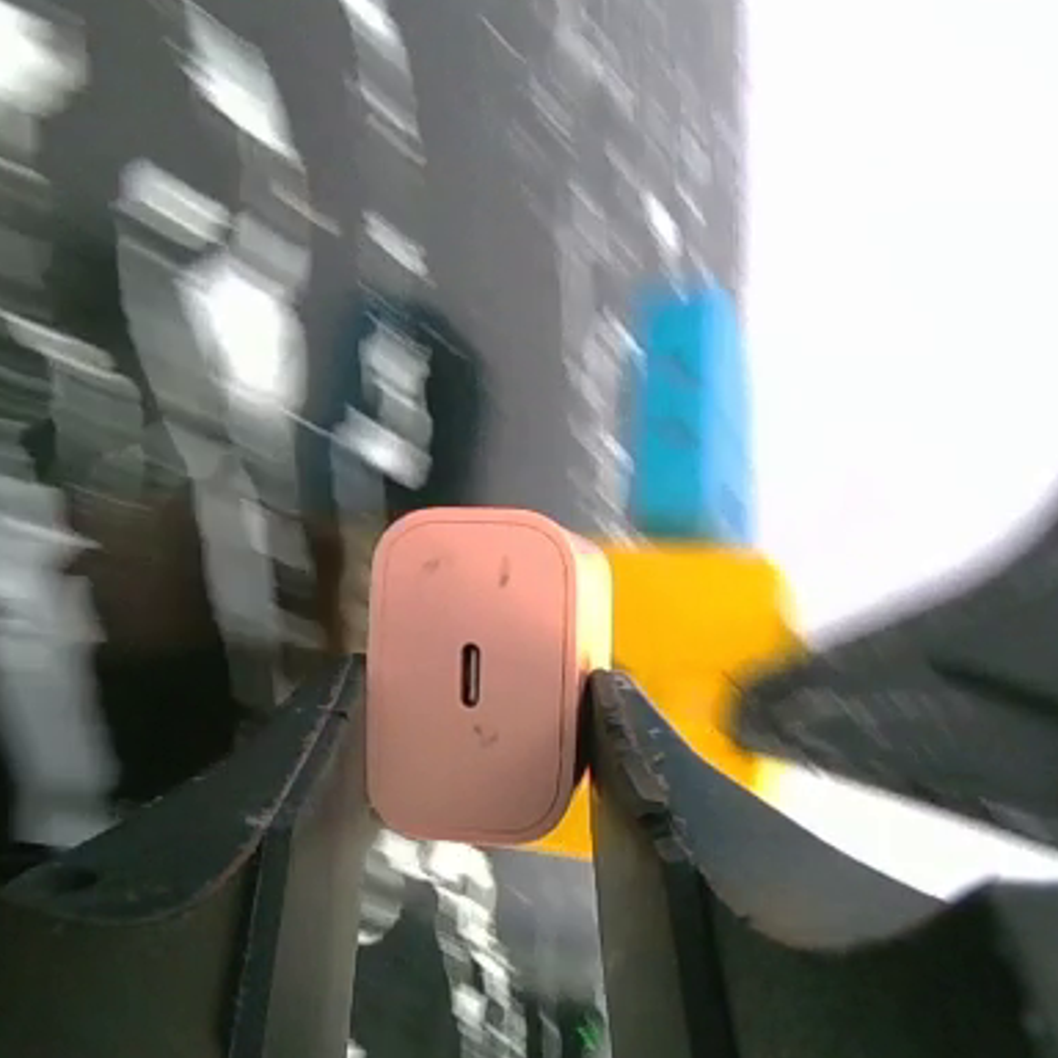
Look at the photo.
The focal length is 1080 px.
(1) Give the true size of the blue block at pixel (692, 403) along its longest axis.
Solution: 5.2 centimetres.
